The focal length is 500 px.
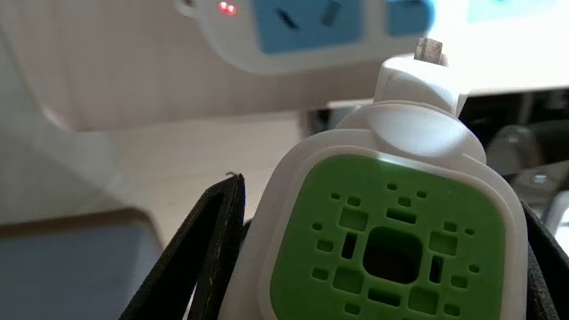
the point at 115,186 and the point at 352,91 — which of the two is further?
the point at 115,186

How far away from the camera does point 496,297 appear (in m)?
0.073

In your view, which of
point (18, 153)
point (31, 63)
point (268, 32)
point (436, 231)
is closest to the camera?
point (436, 231)

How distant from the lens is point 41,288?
1237mm

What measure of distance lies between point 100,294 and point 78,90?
3.655 ft

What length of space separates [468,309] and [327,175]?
31mm

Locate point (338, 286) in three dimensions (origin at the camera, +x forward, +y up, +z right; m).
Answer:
(0.075, -0.019, 0.009)

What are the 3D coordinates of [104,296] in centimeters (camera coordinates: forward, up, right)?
(119.6, -32.6, -42.2)

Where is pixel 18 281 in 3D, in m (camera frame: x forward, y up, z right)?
(1.261, -0.304, -0.653)

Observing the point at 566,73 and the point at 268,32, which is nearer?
the point at 268,32

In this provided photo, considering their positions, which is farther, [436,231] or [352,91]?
[352,91]

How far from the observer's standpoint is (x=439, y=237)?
3.08 inches

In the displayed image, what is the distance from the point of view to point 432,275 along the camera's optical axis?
77 millimetres

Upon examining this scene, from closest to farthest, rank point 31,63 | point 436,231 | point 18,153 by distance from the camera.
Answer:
point 436,231 → point 31,63 → point 18,153

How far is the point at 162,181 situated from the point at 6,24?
1116 mm

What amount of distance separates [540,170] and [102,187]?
1.101 m

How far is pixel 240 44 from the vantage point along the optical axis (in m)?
0.162

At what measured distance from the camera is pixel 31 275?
1266mm

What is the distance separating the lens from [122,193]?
4.293ft

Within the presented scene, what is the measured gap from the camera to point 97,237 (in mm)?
1313

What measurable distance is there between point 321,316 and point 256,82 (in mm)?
142

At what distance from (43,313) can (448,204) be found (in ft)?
4.272

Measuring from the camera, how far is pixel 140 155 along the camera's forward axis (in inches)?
48.22
